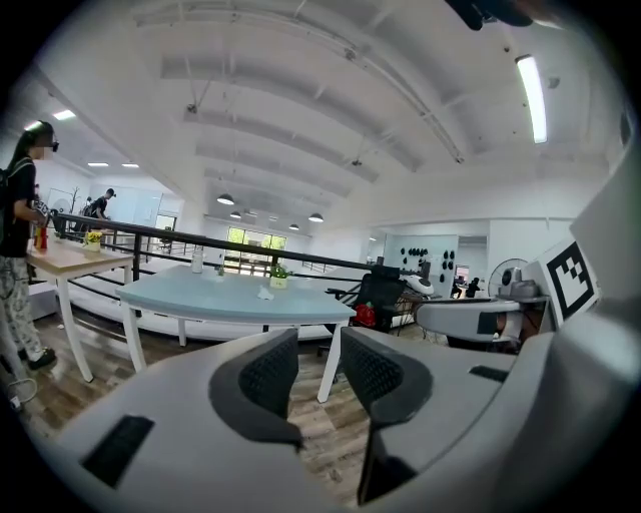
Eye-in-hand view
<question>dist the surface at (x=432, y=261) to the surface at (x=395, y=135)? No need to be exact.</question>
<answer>13 ft.</answer>
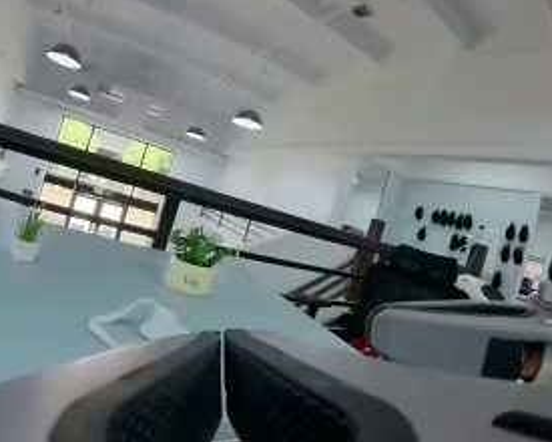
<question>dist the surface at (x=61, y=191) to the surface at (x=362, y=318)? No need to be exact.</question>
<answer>21 ft.</answer>
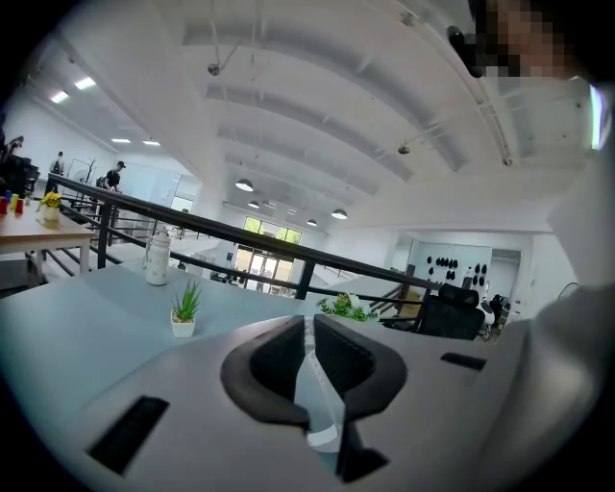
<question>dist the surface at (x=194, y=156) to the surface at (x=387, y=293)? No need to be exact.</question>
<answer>20 ft.</answer>
